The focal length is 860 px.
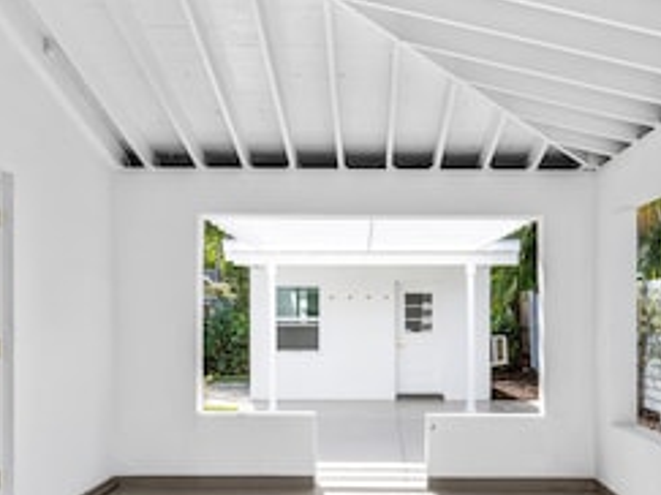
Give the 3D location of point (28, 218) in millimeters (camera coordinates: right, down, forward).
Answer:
(-2094, -177, 6161)

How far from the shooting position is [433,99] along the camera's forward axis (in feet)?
22.9

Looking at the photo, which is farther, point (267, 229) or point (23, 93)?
point (267, 229)

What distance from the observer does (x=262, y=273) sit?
1385 centimetres

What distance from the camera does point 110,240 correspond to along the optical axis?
8041 millimetres

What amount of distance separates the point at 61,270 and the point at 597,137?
172 inches

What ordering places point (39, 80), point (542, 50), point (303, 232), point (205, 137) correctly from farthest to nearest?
point (303, 232)
point (205, 137)
point (39, 80)
point (542, 50)

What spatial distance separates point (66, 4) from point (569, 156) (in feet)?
14.1

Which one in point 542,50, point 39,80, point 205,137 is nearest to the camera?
point 542,50

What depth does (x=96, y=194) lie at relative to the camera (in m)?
7.65

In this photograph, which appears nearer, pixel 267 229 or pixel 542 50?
pixel 542 50

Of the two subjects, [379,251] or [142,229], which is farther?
[379,251]

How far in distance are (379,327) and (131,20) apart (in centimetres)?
1059

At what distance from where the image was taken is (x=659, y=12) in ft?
14.7

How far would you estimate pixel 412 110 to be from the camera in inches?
283

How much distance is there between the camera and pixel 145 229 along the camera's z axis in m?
8.15

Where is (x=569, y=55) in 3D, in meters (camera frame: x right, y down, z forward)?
(1.47, -1.15, 5.33)

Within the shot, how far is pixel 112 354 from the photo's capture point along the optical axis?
26.1 feet

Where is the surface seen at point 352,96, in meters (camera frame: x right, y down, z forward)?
(0.19, -1.17, 6.98)

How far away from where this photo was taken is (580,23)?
488 cm

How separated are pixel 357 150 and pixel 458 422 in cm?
269

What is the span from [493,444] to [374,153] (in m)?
2.93

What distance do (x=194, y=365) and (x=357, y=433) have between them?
4050 mm
